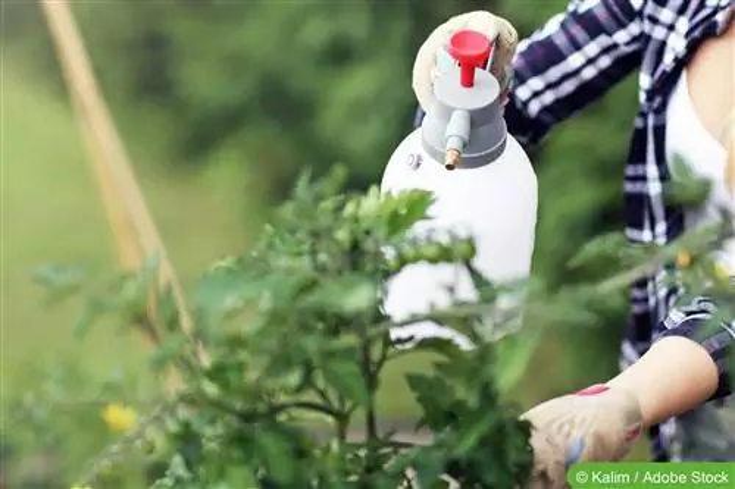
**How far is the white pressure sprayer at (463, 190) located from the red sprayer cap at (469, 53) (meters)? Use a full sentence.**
From the white pressure sprayer at (463, 190) to the red sprayer cap at (469, 53) it is 0.12 m.

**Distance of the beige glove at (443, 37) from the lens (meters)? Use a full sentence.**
The camera sees the beige glove at (443, 37) at a depth of 1.61 m.

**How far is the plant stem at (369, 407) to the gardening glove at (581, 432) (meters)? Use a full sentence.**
Going straight from the plant stem at (369, 407) to the gardening glove at (581, 432) covers 0.32 m.

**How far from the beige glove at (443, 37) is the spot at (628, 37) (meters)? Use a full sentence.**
distance from the spot at (628, 37) to the beige glove at (443, 37) is roughly 0.19 m

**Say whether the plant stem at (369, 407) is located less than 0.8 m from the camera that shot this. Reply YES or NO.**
NO

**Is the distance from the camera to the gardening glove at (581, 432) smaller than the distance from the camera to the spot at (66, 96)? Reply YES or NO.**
YES

